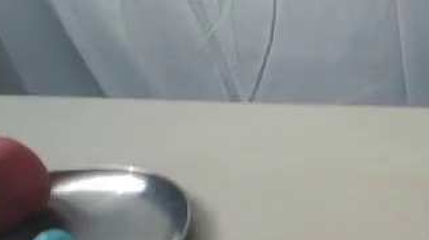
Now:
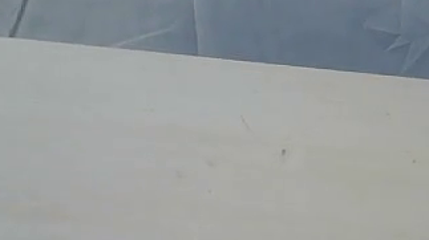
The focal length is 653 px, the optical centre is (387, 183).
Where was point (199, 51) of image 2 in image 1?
[409, 101]
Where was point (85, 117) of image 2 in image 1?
[317, 169]
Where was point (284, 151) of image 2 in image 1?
out of view
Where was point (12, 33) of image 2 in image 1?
[251, 98]
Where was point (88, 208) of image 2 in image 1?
out of view
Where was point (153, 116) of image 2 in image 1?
[374, 165]
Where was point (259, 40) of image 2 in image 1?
out of view
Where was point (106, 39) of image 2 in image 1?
[328, 98]
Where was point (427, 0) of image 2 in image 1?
out of view
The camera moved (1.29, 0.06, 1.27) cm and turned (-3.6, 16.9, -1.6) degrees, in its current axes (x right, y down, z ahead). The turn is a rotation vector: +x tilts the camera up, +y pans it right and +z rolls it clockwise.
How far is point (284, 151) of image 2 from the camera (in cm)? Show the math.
Match in image 1: out of view, so can't triangulate
Depth by eye ≈ 54.2 cm
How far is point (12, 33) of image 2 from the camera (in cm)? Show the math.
Match in image 1: (251, 98)
Lens distortion: too large to triangulate
Depth by eye ≈ 86.0 cm
